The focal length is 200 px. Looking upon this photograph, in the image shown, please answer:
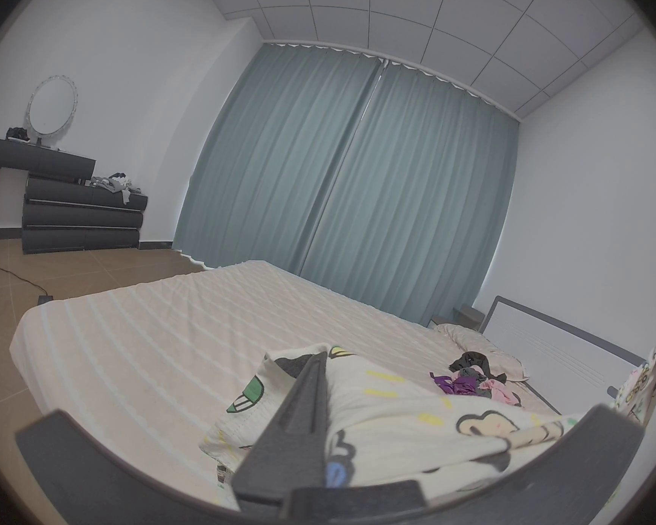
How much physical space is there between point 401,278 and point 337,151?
129.2cm

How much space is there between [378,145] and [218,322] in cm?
183.0

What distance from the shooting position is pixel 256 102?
5.495 feet

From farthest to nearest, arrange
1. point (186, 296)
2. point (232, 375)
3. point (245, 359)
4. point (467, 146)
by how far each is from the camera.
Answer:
point (467, 146) → point (186, 296) → point (245, 359) → point (232, 375)

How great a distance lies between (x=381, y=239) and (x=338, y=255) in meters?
0.408

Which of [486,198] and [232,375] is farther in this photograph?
[486,198]

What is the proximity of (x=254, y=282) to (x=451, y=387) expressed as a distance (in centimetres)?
104.6

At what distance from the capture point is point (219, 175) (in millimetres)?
1789

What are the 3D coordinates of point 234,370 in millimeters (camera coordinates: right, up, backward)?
(-229, -267, -422)

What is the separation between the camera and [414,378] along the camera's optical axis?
25.68 inches

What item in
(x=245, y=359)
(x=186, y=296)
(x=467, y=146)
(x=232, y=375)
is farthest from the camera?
(x=467, y=146)

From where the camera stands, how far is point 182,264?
5.860 feet

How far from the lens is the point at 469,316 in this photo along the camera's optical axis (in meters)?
1.539

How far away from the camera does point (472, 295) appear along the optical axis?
1.681 meters

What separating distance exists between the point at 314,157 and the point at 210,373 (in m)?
1.783

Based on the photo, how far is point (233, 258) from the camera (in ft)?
6.052

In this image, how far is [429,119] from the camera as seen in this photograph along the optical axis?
151.8 centimetres

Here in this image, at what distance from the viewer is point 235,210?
1.797m

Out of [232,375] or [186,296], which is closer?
[232,375]

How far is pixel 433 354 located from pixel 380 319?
39.9 centimetres

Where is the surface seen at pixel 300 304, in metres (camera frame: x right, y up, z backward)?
(-0.143, -0.215, -0.987)

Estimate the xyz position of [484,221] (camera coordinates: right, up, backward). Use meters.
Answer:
(1.522, 0.384, -1.561)

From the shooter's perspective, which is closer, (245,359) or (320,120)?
(245,359)
